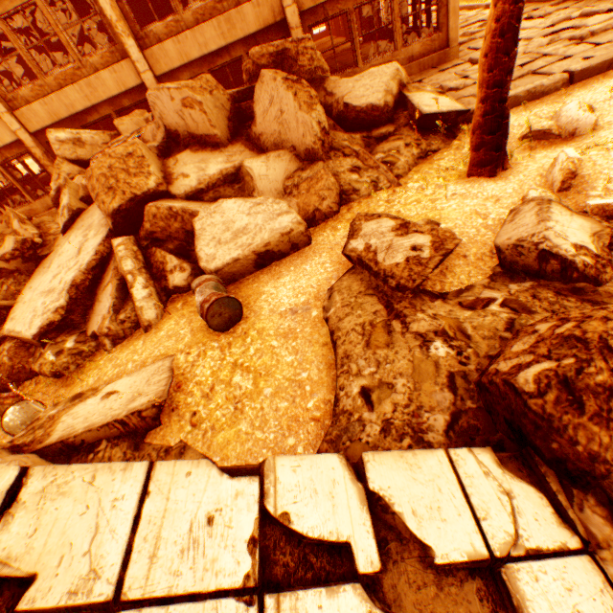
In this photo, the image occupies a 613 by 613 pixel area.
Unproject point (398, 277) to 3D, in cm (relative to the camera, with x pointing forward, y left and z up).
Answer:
(346, -104, 33)

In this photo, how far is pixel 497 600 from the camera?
143cm

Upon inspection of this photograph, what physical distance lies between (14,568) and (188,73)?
1292 centimetres

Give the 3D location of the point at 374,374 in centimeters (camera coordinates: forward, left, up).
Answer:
(296, -65, -65)

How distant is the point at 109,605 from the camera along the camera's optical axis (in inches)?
47.1

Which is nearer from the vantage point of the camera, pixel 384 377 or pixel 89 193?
pixel 384 377

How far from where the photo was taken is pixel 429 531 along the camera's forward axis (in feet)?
5.05

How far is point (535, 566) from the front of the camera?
4.91 ft

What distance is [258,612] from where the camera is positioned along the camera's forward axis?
1233mm

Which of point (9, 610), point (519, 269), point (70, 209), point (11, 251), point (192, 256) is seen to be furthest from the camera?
point (70, 209)

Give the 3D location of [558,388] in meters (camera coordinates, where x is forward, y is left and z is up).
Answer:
(1.79, -1.47, -0.48)

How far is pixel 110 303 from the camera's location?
5605 millimetres

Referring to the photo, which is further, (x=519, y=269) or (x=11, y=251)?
(x=11, y=251)

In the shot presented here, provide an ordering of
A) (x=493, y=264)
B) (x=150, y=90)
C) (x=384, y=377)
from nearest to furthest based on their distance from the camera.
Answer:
(x=384, y=377) < (x=493, y=264) < (x=150, y=90)

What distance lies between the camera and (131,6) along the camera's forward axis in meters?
14.3

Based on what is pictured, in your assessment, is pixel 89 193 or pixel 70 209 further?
pixel 89 193

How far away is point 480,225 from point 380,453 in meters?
3.50

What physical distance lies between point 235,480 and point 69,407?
12.6 ft

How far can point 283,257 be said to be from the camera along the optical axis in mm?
5219

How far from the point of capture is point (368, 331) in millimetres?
3285

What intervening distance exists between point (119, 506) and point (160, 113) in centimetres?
825

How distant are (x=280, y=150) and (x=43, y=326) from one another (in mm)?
5959

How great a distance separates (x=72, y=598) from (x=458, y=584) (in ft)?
5.39
